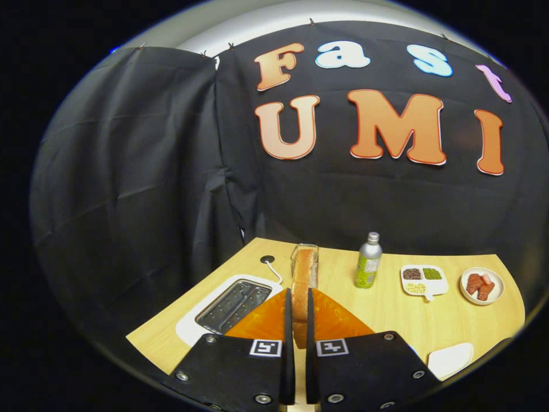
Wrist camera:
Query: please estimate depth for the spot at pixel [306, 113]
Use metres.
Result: 0.68
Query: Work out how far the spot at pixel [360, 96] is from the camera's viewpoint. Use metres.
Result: 0.53
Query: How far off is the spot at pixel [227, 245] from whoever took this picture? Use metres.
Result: 1.00
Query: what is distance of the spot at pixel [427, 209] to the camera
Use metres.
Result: 0.53
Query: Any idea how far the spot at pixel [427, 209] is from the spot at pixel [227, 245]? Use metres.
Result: 0.99
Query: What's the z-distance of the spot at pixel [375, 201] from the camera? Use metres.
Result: 0.64
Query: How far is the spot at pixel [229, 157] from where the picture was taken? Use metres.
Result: 0.91
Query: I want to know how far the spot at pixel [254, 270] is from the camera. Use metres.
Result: 0.59
